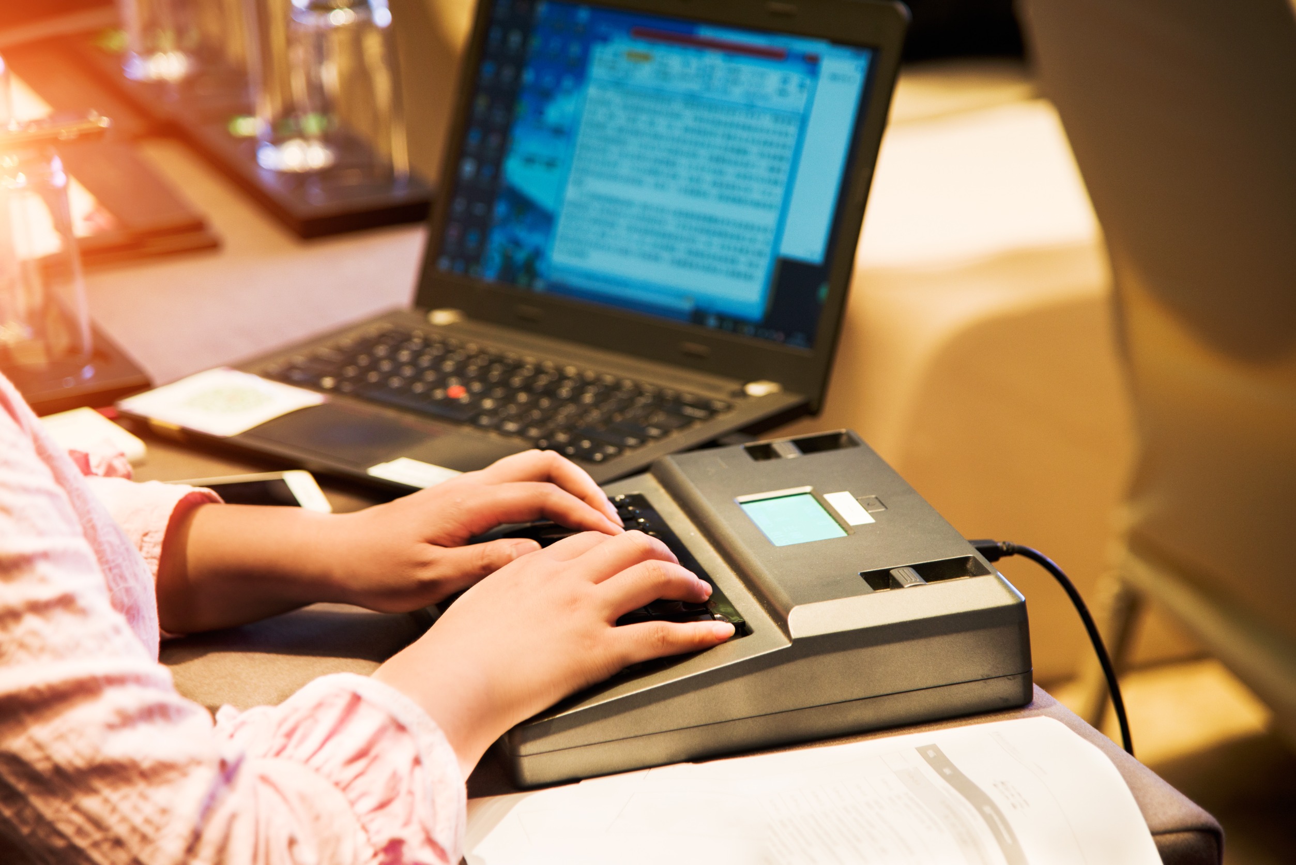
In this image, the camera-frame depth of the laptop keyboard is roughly 1.126 meters.
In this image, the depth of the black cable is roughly 0.930 meters.
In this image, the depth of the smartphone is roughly 0.995 meters.
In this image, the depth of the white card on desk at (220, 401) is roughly 1.113 meters.
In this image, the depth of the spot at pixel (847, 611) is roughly 0.824 meters.
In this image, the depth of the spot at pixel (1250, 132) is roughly 1.138 meters.
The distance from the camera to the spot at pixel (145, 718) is 0.731 meters.
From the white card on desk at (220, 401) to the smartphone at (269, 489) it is 0.139 meters.
